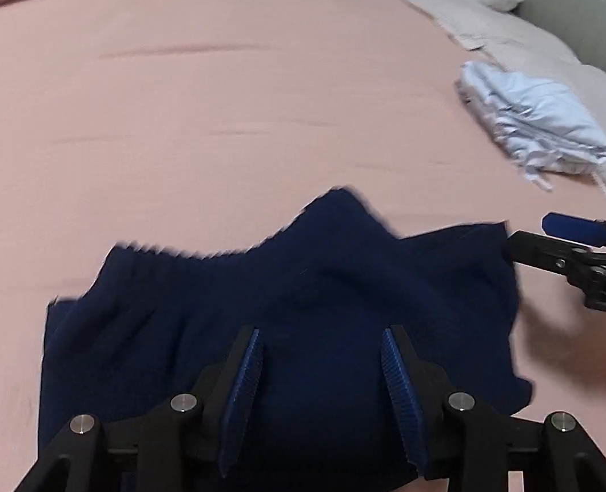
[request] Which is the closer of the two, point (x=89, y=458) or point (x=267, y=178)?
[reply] Point (x=89, y=458)
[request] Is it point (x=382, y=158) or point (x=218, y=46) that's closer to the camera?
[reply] Point (x=382, y=158)
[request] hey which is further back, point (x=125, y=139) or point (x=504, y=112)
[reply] Point (x=504, y=112)
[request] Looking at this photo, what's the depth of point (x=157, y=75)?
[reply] 30.0 centimeters
